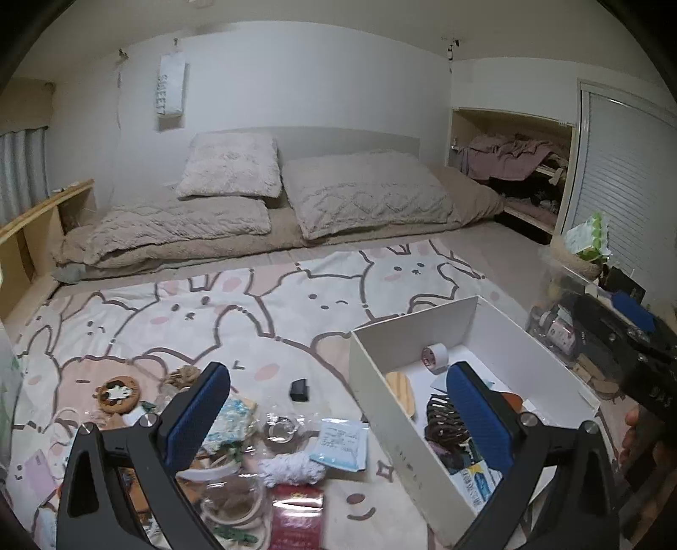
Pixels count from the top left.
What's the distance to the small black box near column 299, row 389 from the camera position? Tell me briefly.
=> Close to 0.365 metres.
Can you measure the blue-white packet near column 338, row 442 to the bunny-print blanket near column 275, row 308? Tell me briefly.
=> Approximately 0.332 metres.
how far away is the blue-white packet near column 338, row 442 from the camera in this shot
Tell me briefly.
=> 0.288 metres from the camera.
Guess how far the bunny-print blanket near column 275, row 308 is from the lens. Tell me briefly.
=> Roughly 0.551 metres.
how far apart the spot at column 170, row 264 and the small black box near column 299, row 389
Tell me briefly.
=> Roughly 0.595 metres.
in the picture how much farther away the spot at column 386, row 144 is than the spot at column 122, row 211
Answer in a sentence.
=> Depth difference is 0.563 metres.
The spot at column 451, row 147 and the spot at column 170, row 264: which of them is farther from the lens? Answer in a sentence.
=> The spot at column 451, row 147 is further.
